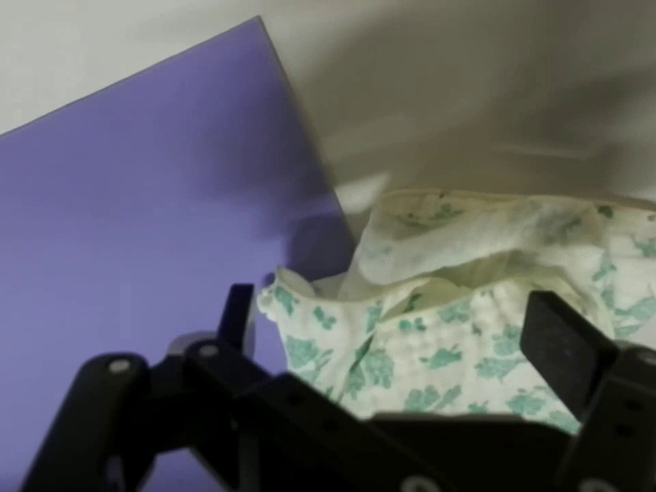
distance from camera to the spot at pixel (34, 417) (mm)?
About 235 mm.
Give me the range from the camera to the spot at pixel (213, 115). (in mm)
About 182 mm.
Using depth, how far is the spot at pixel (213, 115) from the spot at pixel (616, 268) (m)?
About 0.156 m.
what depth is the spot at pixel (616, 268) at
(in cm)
About 18.8 cm.
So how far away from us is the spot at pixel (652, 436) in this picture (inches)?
About 3.4 in.
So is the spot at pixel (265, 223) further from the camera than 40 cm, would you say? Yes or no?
No.
